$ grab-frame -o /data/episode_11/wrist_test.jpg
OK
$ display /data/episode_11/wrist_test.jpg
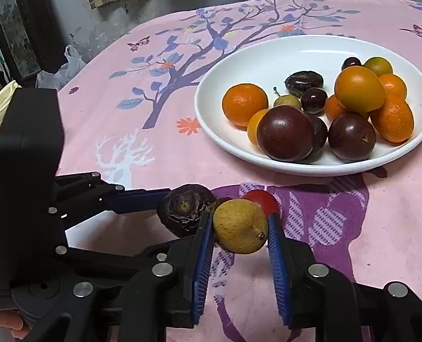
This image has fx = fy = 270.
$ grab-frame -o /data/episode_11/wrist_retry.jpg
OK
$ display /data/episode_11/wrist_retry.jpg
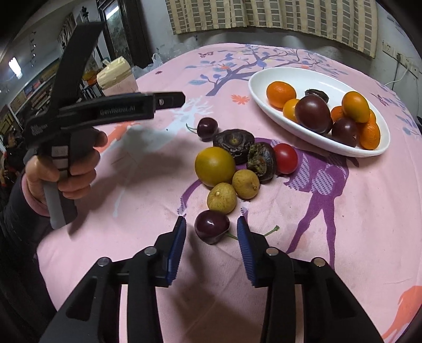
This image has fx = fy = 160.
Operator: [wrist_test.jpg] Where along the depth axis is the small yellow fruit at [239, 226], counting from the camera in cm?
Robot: I'd say 11.4 centimeters.
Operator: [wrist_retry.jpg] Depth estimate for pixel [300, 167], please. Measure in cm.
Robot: That's 15.9 centimeters.
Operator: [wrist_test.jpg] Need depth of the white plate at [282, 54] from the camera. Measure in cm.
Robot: Roughly 33.3 centimeters from the viewpoint.
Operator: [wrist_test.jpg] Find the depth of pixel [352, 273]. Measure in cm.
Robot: The camera is 14.7 centimeters from pixel [352, 273].
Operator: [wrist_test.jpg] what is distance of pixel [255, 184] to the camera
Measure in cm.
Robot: It's about 21.9 centimeters away.
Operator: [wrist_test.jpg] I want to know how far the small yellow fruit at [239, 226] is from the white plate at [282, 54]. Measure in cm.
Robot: Roughly 30.0 centimeters.
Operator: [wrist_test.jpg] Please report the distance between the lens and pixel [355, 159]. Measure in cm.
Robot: That's 18.2 centimeters.
